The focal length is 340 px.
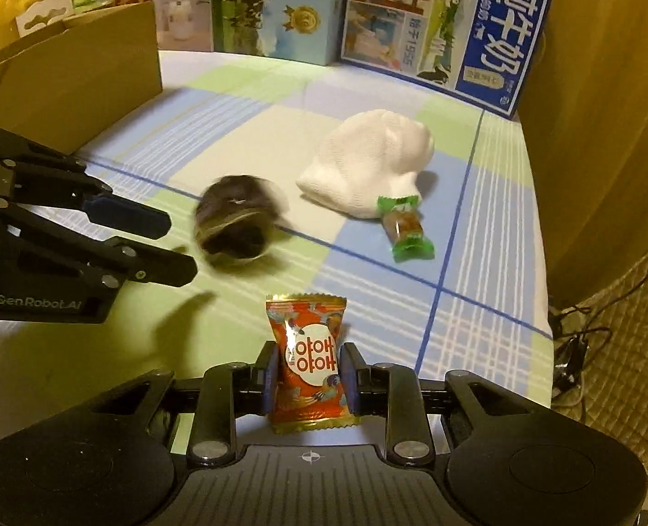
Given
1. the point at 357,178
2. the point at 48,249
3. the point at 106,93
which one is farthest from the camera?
the point at 106,93

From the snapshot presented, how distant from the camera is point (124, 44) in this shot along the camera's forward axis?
10.83 inches

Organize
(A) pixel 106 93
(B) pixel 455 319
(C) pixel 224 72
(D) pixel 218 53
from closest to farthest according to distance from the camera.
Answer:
(B) pixel 455 319 < (A) pixel 106 93 < (C) pixel 224 72 < (D) pixel 218 53

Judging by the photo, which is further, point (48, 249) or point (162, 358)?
point (162, 358)

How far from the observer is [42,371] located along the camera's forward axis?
0.141m

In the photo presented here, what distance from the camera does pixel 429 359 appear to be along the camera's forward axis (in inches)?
7.04

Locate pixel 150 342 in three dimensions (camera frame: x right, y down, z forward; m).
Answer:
(-0.095, 0.043, 0.168)

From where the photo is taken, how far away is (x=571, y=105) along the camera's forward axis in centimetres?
42.8

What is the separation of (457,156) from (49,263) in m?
0.345

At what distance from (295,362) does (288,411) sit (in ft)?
0.067

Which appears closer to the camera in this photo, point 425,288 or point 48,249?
point 48,249

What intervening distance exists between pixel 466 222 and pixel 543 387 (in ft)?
0.462

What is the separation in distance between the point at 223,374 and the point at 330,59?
0.507 m

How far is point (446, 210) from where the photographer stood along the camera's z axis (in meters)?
0.262

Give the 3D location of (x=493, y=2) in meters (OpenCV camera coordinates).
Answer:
(0.226, -0.341, 0.311)

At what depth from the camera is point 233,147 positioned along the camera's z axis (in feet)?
0.963

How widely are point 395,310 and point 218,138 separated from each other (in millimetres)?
231

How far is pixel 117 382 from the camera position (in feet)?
0.488

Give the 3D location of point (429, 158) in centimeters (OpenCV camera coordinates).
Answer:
(8.2, -8.2, 25.1)

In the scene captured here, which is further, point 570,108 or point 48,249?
point 570,108

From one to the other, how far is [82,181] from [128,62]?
0.849 ft

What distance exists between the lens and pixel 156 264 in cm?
14.7

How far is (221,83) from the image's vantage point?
0.395m
